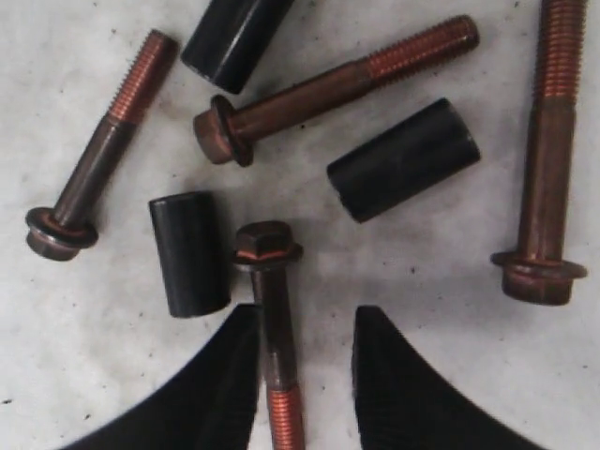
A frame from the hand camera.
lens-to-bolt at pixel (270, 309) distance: 5.0 inches
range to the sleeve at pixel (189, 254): 5.0 inches
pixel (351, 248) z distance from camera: 5.2 inches
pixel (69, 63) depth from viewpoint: 5.6 inches
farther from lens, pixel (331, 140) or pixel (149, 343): pixel (149, 343)
